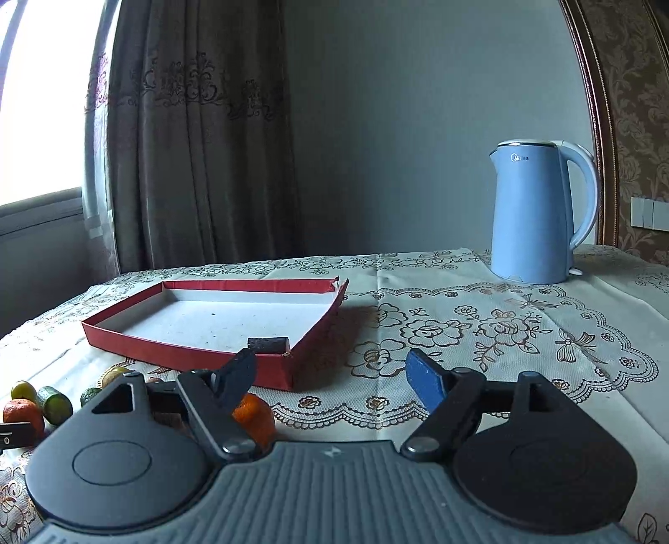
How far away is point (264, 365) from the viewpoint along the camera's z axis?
24.0cm

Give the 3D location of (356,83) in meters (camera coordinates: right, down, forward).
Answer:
(0.103, -0.807, 1.118)

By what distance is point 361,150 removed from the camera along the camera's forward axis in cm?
118.1

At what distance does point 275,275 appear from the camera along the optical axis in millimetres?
578

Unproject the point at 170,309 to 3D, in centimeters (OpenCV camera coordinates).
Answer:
(-24.7, 4.8, 43.4)

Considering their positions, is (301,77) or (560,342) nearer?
(560,342)

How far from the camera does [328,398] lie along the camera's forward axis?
0.232m

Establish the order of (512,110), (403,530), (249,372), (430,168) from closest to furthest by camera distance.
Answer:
(403,530) → (249,372) → (512,110) → (430,168)

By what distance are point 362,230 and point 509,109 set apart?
2.479ft

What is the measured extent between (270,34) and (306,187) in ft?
2.697

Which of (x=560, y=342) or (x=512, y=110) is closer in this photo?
(x=560, y=342)

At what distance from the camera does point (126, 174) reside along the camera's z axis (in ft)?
2.392

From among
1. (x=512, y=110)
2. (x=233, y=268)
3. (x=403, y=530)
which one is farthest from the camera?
(x=512, y=110)

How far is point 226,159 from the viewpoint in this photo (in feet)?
3.331

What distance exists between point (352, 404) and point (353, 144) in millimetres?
1163

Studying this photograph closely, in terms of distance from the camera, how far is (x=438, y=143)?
3.310 ft

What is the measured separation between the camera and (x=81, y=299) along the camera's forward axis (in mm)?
540

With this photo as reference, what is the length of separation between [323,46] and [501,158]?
114.4cm

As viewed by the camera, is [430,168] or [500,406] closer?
[500,406]

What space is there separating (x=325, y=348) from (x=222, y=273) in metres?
0.393

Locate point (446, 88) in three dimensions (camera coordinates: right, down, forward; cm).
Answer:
(42.2, -69.8, 93.8)

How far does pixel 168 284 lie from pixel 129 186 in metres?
0.497

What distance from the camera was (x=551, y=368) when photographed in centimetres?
22.1
